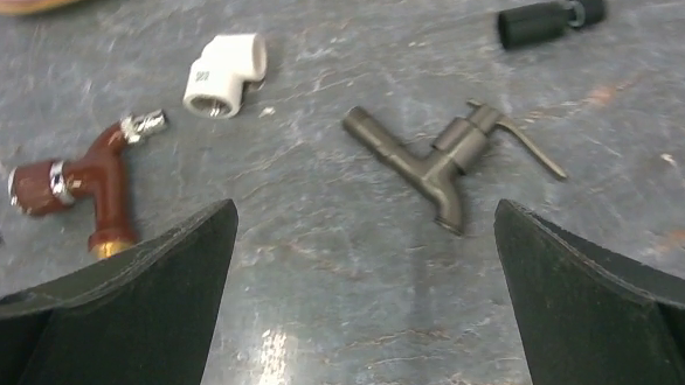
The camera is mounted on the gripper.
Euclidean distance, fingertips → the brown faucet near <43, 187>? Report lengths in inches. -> About 10.2 in.
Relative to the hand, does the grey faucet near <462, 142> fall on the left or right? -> Pretty sure it's right.
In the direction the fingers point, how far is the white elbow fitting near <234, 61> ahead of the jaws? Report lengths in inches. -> Estimated 6.7 in.
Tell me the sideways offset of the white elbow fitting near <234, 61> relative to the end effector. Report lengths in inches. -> Roughly 3.6 in to the left.
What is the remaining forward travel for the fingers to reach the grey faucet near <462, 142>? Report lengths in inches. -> I'd say 3.8 in.
